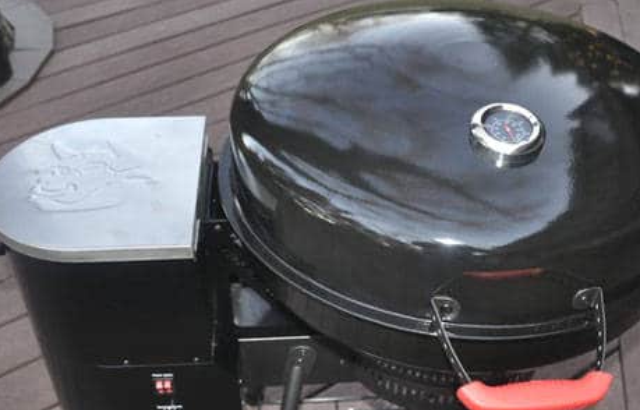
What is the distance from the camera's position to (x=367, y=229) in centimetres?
112

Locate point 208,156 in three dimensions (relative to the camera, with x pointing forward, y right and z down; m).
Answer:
(1.57, -0.23, -0.10)

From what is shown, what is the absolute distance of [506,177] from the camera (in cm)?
112

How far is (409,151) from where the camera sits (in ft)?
3.76

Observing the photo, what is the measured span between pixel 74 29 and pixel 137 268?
89.6 inches

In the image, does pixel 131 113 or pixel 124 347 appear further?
pixel 131 113

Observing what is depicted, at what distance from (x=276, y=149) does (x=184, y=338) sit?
0.50m

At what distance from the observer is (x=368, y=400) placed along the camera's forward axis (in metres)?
1.93

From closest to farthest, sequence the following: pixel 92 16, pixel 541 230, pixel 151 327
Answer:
pixel 541 230 < pixel 151 327 < pixel 92 16

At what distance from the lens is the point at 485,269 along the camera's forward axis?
1.09 meters

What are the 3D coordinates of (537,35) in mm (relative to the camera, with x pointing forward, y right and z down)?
(1363, 395, -307)

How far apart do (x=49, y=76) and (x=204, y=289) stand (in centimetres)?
196

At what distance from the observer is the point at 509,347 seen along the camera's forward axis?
3.84 feet

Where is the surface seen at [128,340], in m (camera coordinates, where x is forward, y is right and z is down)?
(1.49, -0.38, 0.27)

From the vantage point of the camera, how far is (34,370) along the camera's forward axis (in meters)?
1.98

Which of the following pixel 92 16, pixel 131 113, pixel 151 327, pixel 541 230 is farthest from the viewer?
pixel 92 16

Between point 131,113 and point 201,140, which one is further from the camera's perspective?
point 131,113

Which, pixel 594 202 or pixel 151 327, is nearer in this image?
pixel 594 202

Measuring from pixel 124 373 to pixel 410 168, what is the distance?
2.60 feet

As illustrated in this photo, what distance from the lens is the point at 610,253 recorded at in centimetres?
111

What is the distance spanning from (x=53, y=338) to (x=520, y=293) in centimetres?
94

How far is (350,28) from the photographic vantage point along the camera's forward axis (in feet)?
4.56

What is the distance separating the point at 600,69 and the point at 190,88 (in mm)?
1949
